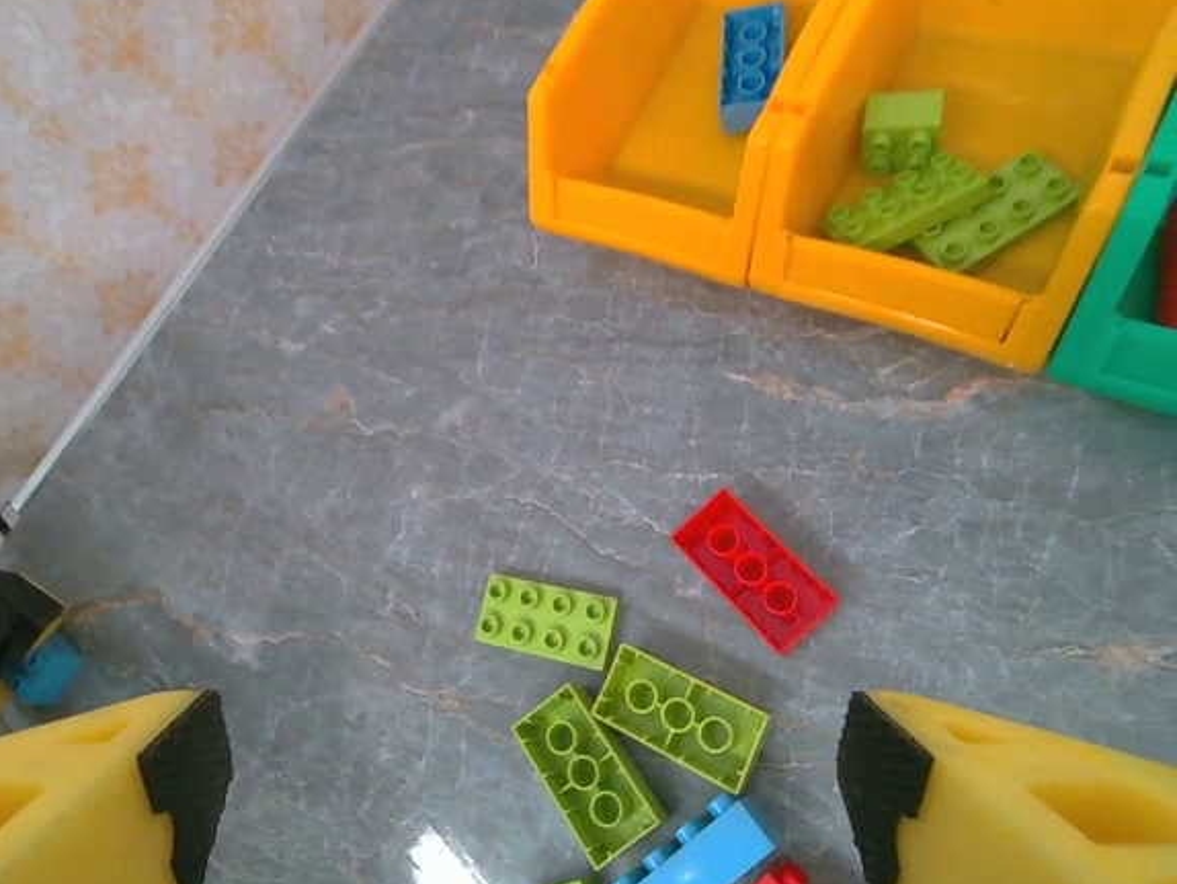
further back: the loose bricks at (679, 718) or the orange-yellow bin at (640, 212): the orange-yellow bin
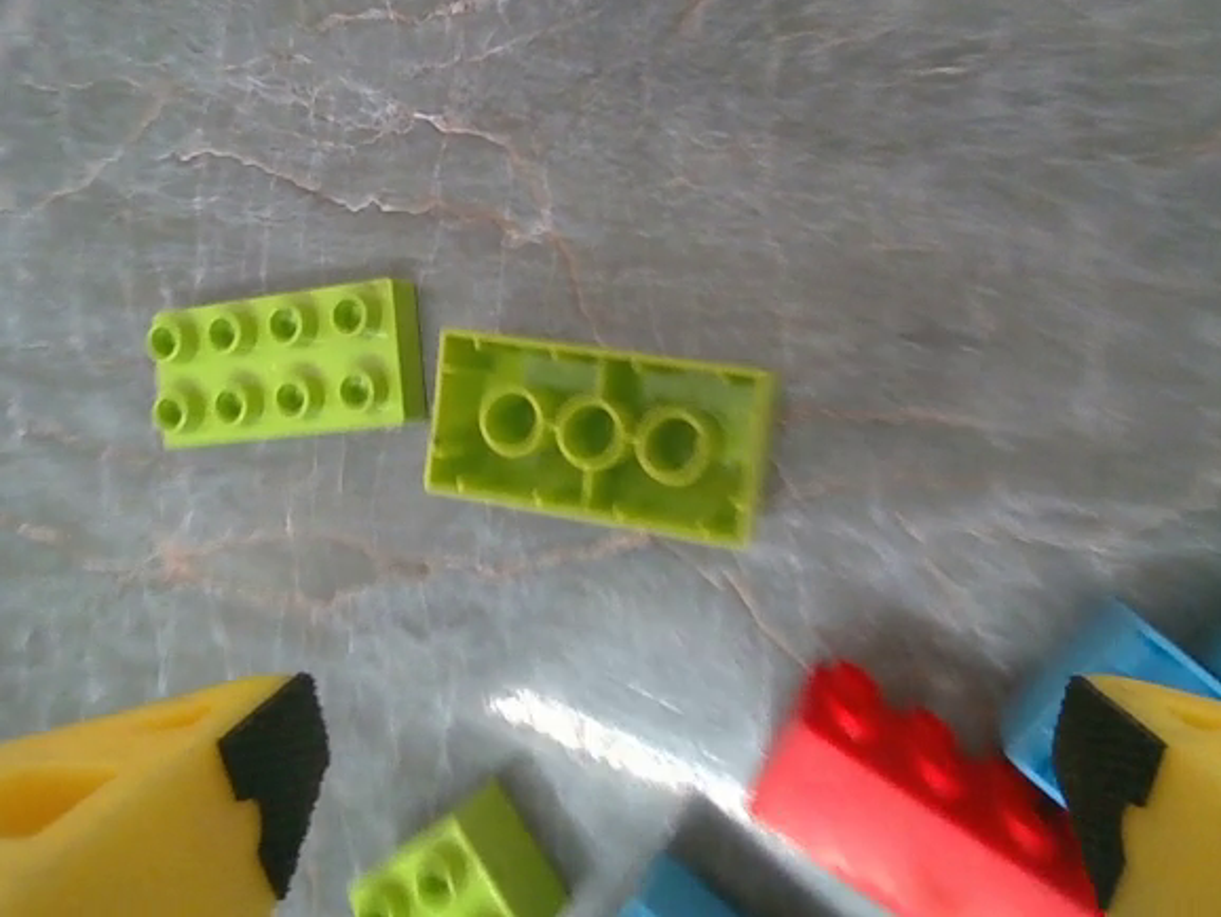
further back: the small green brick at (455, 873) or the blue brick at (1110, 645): the small green brick
